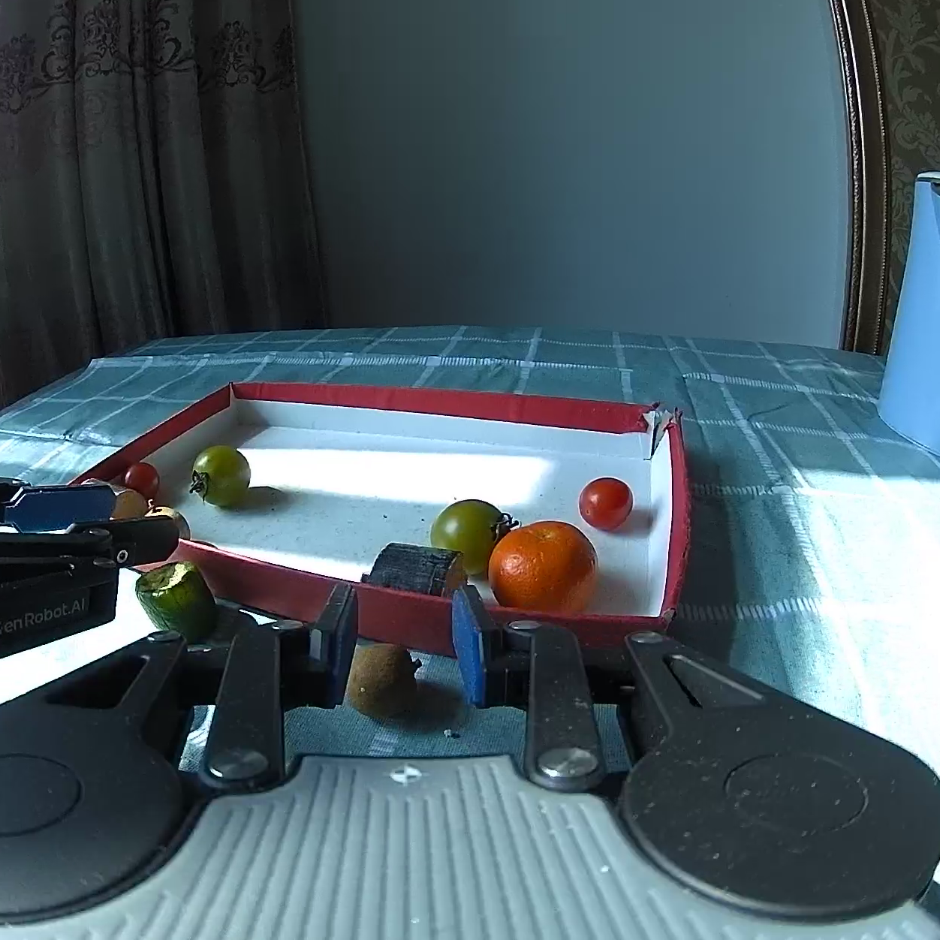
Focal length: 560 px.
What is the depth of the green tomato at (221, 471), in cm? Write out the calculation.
Actual span ≈ 3.4 cm
Opposite edges: (211, 503), (230, 446)
Apparent span = sqrt((230 - 211)^2 + (503 - 446)^2) = 60 px
Distance from the camera = focal length * actual span / apparent span = 560 * 3.4 / 60 = 31.7 cm
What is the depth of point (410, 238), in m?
1.230
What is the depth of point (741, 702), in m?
0.065
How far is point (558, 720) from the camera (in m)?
0.066
